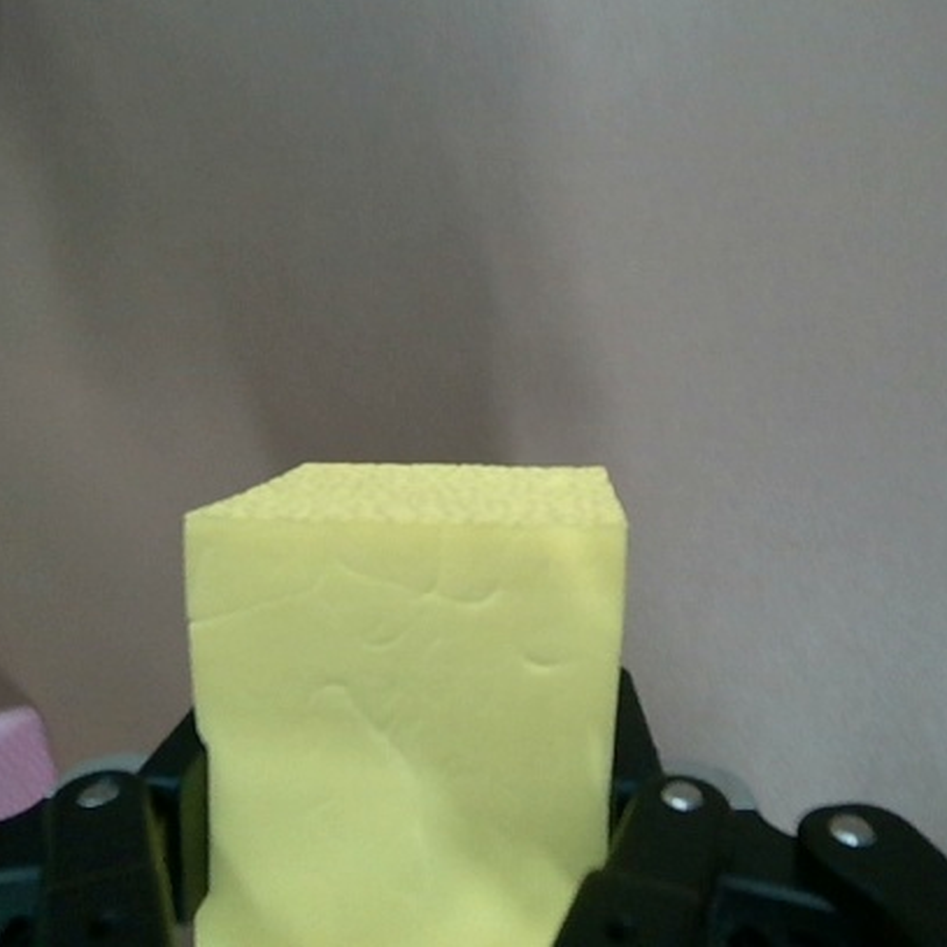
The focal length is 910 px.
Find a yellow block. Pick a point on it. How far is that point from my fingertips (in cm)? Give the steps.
Where the fingertips would meet: pixel (425, 739), depth ≈ 16.4 cm
Yellow block: pixel (406, 627), depth ≈ 12.0 cm
Forward = object depth − fingertip depth = 12.0 − 16.4 = -4.4 cm
Right of the fingertips ≈ 0.0 cm
Down from the fingertips ≈ -3.2 cm
Total distance = √(forward² + right² + down²) = √((-4.4)² + 0.0² + (-3.2)²) = 5.4 cm
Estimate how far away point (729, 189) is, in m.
0.247
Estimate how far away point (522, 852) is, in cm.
12.0
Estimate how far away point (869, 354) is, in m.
0.245
